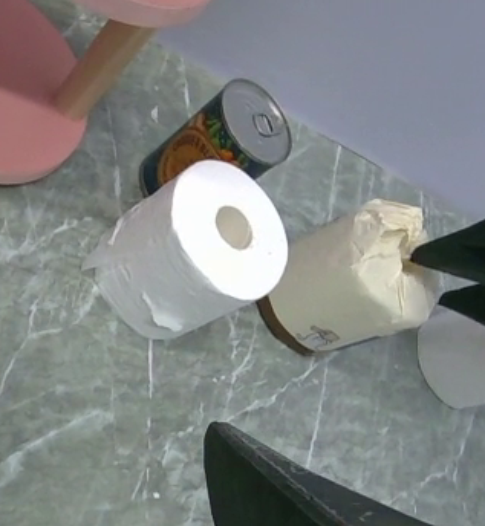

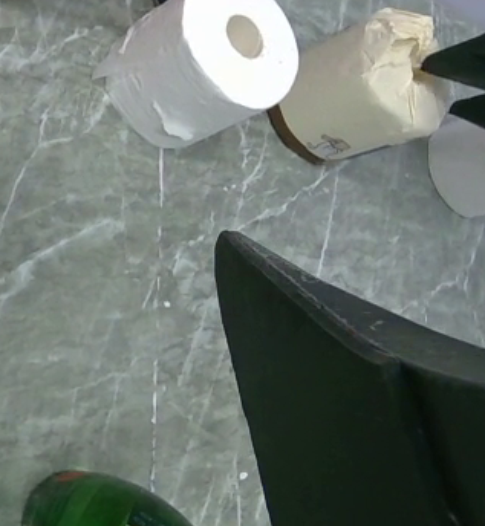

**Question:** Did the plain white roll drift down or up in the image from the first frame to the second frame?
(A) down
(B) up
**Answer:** (B)

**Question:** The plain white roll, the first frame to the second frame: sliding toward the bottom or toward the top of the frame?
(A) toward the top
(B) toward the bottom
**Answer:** (A)

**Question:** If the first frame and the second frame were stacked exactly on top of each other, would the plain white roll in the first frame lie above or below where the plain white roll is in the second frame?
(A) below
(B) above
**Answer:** (A)

